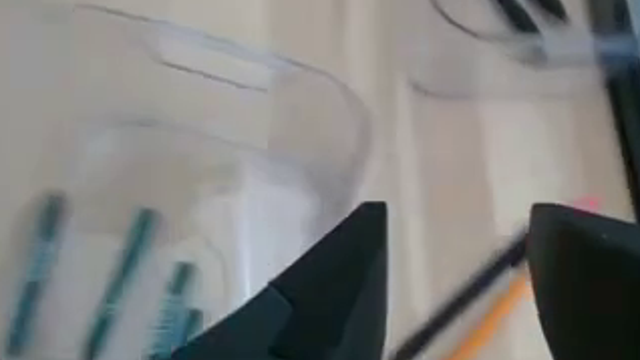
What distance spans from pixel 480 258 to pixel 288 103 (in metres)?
0.16

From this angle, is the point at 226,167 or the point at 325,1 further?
the point at 325,1

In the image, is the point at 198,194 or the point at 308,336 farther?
the point at 198,194

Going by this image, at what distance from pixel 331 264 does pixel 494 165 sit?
0.37m

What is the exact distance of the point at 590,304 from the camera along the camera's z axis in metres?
0.08

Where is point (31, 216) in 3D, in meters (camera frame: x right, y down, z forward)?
(-0.161, 0.019, 0.392)

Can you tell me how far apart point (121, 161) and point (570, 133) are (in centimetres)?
29.9

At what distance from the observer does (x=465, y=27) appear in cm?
46.2

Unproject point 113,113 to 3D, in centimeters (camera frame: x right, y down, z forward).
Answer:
(-12.5, -4.2, 41.5)

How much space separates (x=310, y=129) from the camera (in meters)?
0.43

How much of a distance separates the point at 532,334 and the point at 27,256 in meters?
0.30

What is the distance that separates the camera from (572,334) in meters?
0.09

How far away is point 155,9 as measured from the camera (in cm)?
43.9

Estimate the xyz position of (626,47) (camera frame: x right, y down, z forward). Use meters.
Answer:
(0.228, -0.098, 0.457)

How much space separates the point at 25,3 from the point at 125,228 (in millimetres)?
163

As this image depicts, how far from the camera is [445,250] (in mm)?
413

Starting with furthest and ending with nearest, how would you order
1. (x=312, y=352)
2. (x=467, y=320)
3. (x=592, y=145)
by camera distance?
1. (x=592, y=145)
2. (x=467, y=320)
3. (x=312, y=352)

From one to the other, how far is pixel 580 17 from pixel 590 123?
0.289ft

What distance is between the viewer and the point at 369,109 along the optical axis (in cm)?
43.5

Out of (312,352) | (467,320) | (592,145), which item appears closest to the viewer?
(312,352)

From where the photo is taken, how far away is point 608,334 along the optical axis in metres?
0.07

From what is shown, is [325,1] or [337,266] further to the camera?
[325,1]

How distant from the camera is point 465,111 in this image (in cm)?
44.3
